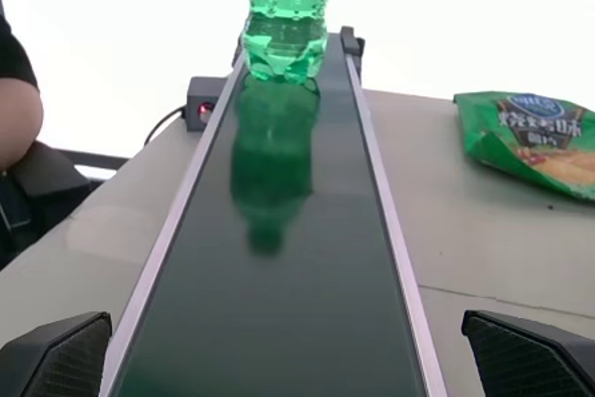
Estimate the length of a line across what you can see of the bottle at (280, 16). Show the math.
Actual size: about 4.3 cm
Opposite edges: (250, 15), (324, 19)
Apparent size = sqrt((324 - 250)^2 + (19 - 15)^2) = 74 px
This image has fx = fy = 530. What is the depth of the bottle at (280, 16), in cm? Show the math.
Distance = focal length * actual size / apparent size = 530 * 4.3 / 74 = 30.8 cm
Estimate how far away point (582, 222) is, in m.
0.369
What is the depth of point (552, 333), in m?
0.080
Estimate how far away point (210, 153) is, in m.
0.245
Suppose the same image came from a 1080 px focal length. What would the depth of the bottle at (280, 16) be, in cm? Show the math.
Distance = focal length * actual size / apparent size = 1080 * 4.3 / 74 = 62.8 cm
